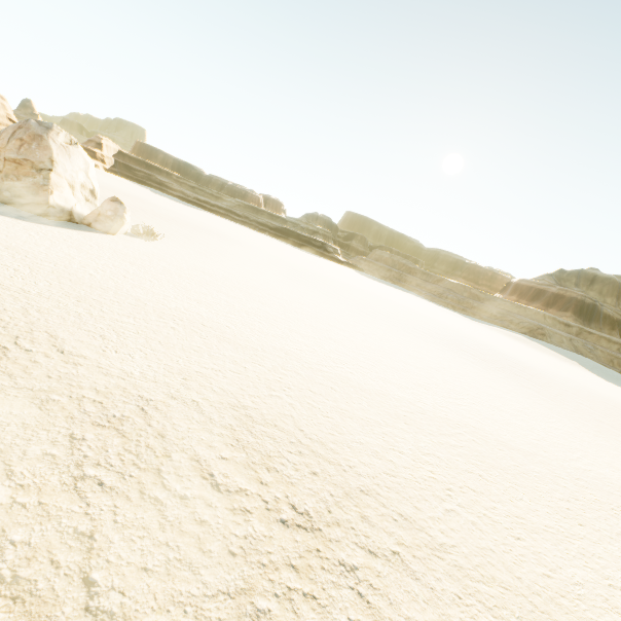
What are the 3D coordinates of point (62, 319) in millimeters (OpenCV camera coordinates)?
(-4961, 181, 6612)

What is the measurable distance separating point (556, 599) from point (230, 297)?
39.1 feet

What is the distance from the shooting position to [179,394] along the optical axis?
567 centimetres

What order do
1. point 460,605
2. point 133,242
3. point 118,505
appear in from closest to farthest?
1. point 118,505
2. point 460,605
3. point 133,242

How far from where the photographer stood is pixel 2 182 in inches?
553

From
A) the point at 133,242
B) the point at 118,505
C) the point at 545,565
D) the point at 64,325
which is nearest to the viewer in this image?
the point at 118,505

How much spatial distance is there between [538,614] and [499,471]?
3676 millimetres

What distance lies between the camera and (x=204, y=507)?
3757 mm

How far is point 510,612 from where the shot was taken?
3.94m

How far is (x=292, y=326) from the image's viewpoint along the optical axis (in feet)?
41.6

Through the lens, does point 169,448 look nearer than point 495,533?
Yes

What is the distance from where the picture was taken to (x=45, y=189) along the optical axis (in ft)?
47.2

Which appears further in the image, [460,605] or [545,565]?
[545,565]

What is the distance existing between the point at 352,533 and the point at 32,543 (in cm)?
332

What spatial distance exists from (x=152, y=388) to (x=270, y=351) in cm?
404

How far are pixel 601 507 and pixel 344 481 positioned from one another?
706 centimetres

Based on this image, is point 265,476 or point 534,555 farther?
point 534,555

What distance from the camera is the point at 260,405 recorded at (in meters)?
6.30

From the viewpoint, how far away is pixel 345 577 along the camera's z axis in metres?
3.59

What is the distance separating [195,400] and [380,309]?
25.0 meters

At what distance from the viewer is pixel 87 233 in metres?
14.6

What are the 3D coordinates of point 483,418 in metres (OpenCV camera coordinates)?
(5.63, 3.53, 10.64)

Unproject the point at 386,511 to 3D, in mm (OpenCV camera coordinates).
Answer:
(1107, 2942, 4808)
